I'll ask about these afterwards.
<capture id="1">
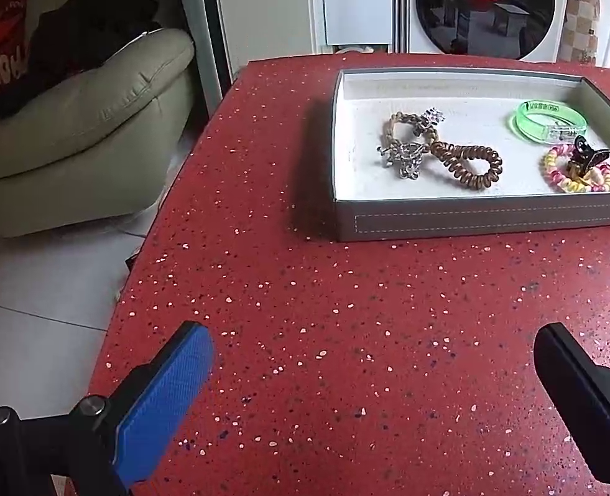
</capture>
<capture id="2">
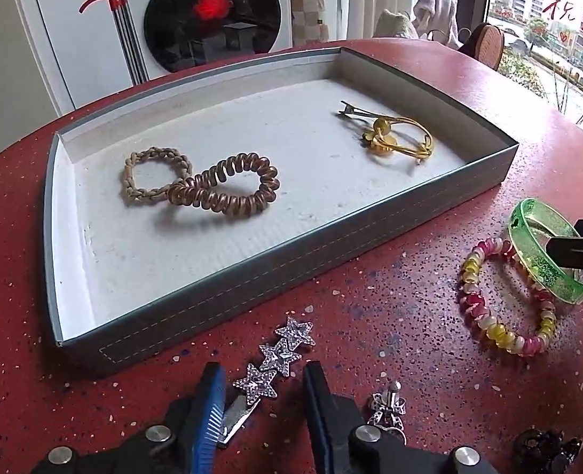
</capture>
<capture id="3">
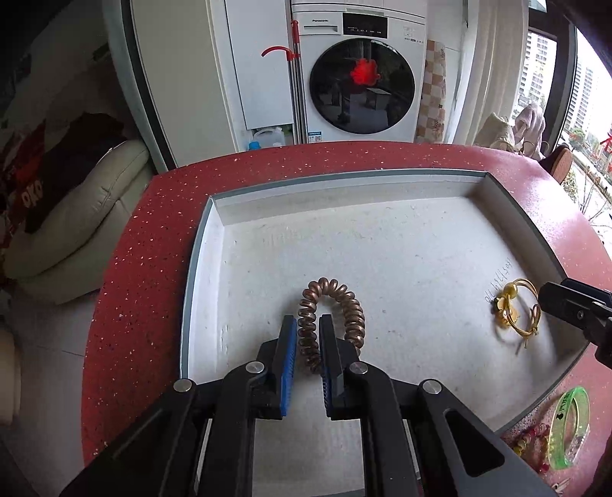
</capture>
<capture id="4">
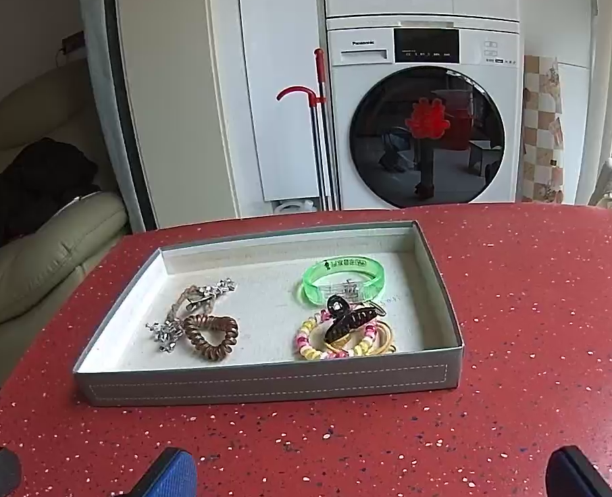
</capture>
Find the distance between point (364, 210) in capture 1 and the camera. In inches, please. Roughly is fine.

About 9in from the camera.

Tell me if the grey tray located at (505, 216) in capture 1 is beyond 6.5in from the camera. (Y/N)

Y

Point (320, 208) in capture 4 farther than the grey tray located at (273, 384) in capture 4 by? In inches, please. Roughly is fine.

About 47in further away.

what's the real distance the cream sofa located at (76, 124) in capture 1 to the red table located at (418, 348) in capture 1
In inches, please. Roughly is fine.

They're about 37in apart.

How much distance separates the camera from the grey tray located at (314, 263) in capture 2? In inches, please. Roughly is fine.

6in or so.

